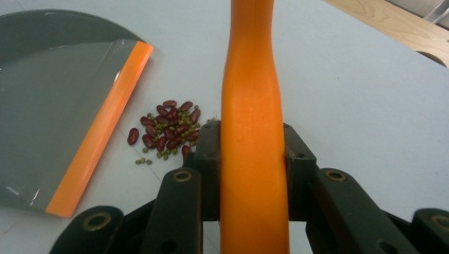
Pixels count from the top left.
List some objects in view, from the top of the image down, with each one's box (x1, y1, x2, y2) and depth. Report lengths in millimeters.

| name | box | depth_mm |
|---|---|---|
| red kidney bean | [163, 99, 177, 108] | 220 |
| red kidney bean | [179, 101, 193, 111] | 218 |
| red kidney bean | [157, 105, 168, 115] | 216 |
| red kidney bean | [165, 107, 177, 120] | 213 |
| red kidney bean | [190, 108, 201, 124] | 213 |
| red kidney bean | [156, 115, 169, 124] | 211 |
| red kidney bean | [168, 115, 180, 126] | 209 |
| red kidney bean | [140, 116, 156, 126] | 210 |
| red kidney bean | [174, 124, 190, 137] | 205 |
| red kidney bean | [145, 125, 158, 138] | 205 |
| red kidney bean | [127, 128, 139, 145] | 202 |
| red kidney bean | [163, 128, 175, 140] | 204 |
| red kidney bean | [185, 130, 199, 141] | 203 |
| red kidney bean | [142, 134, 157, 148] | 200 |
| red kidney bean | [157, 137, 167, 151] | 200 |
| red kidney bean | [166, 138, 182, 149] | 199 |
| red kidney bean | [181, 145, 192, 161] | 197 |

